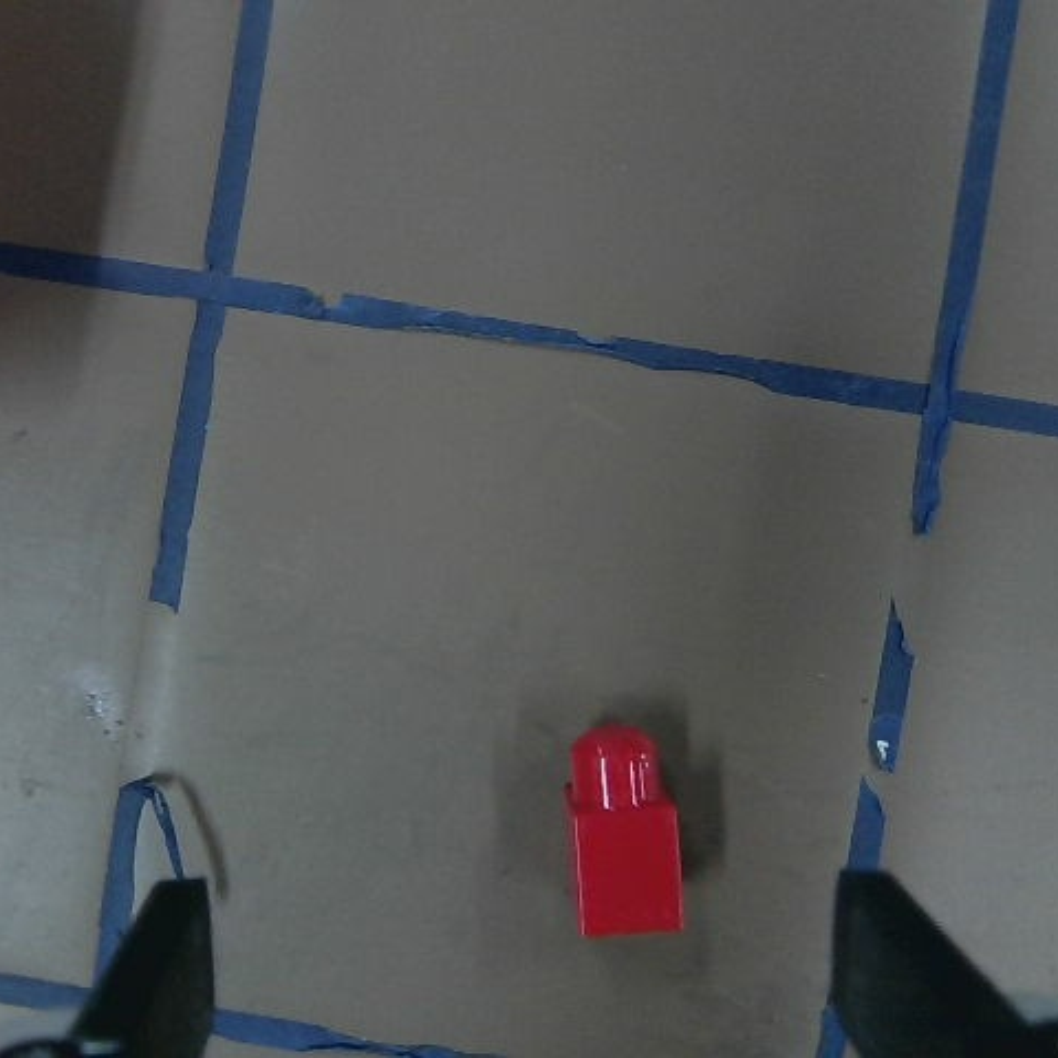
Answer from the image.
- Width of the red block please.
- Best guess: 32 mm.
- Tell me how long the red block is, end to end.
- I'd put the red block at 61 mm.
